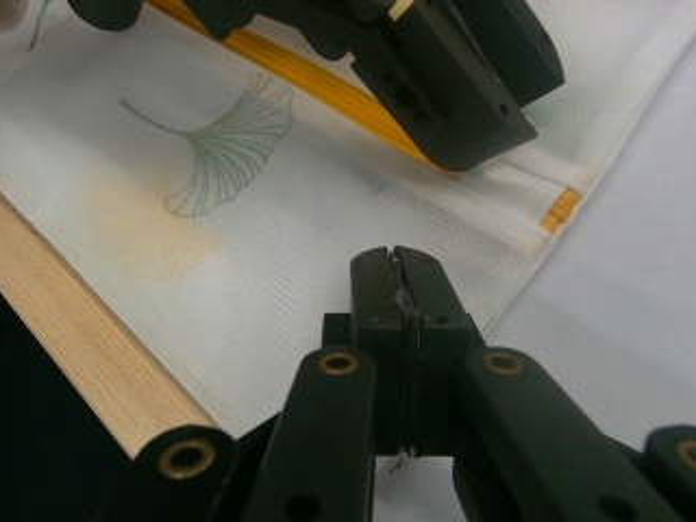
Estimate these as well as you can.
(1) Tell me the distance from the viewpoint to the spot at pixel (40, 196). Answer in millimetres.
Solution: 160
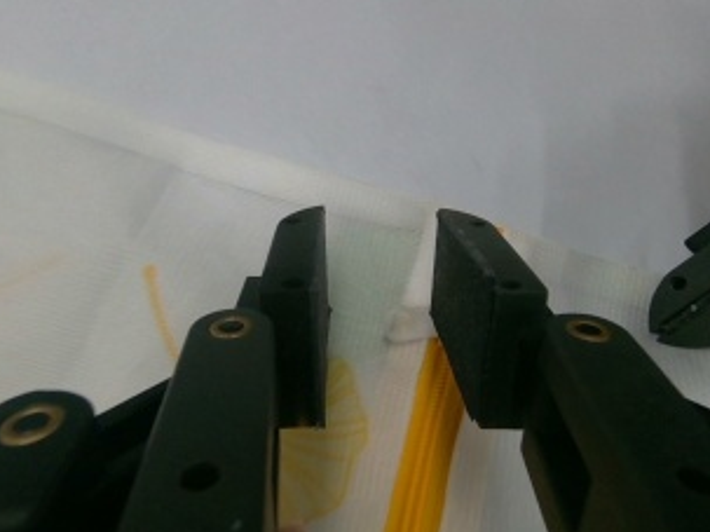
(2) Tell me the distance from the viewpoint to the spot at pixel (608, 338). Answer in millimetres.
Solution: 71
